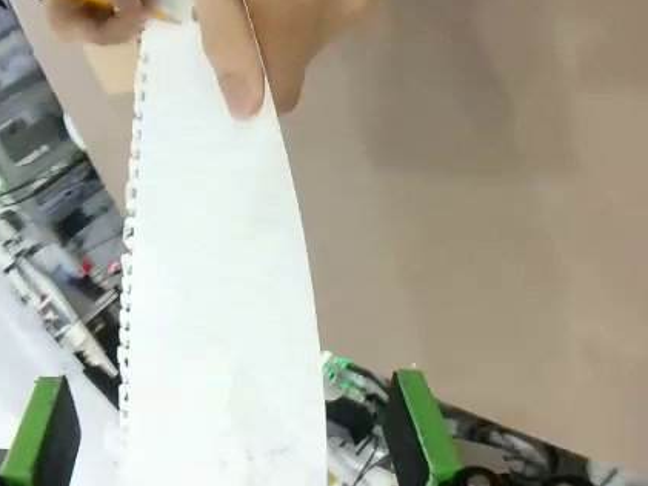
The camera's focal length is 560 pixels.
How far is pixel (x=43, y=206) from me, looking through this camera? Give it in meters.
Pixel (x=43, y=206) sits about 2.18 m away.

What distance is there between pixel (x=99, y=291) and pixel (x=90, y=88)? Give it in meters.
They're about 2.33 m apart.

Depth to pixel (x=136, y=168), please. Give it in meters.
The depth is 0.23 m.

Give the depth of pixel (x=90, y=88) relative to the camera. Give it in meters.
It's about 0.61 m away.

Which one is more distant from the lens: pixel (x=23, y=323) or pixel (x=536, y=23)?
Probably pixel (x=23, y=323).

